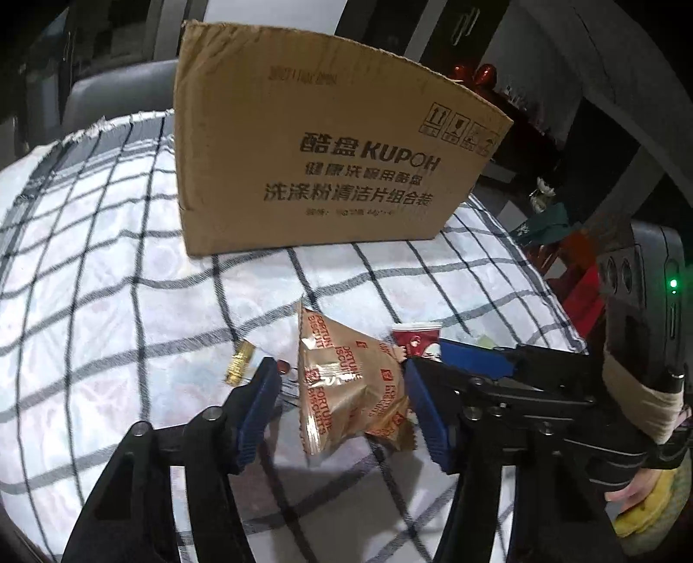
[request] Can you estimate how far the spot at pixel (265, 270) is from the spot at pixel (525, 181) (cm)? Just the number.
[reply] 415.4
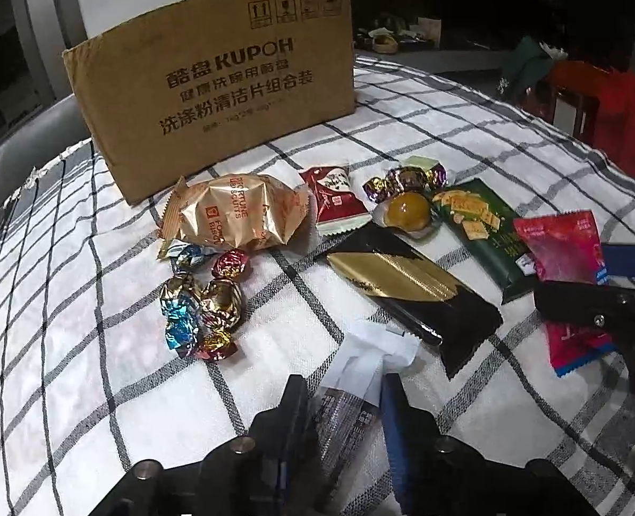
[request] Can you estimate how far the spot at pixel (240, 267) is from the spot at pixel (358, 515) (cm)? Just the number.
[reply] 12.9
